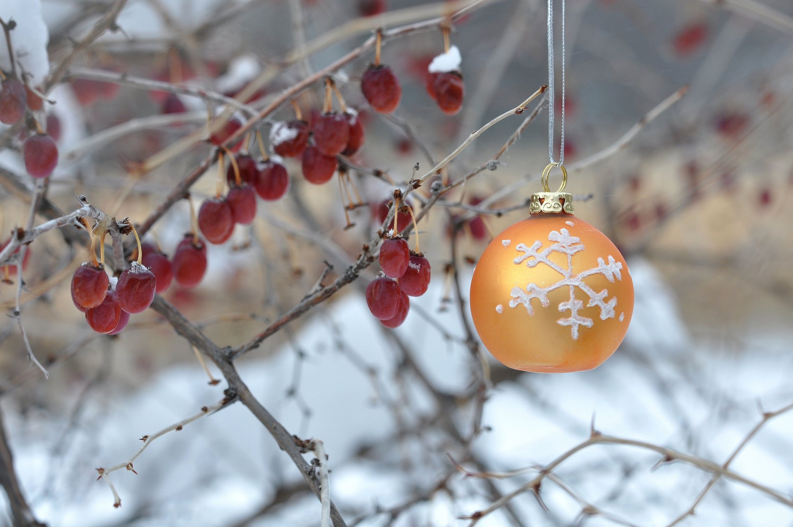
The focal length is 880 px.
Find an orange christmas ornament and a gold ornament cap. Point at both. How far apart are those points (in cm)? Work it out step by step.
Orange christmas ornament: pixel (551, 289), depth: about 20.3 cm
Gold ornament cap: pixel (550, 197), depth: about 21.7 cm
Gap across the image: about 2.2 cm
Depth gap = 21.7 - 20.3 = 1.4 cm
Distance = sqrt(gap across the image^2 + depth gap^2) = sqrt(2.2^2 + 1.4^2) = 2.6 cm
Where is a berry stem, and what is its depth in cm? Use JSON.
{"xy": [414, 227], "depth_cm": 20.2}
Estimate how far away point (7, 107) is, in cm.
21.2
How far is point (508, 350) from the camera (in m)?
0.209
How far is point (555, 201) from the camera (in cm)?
21.7
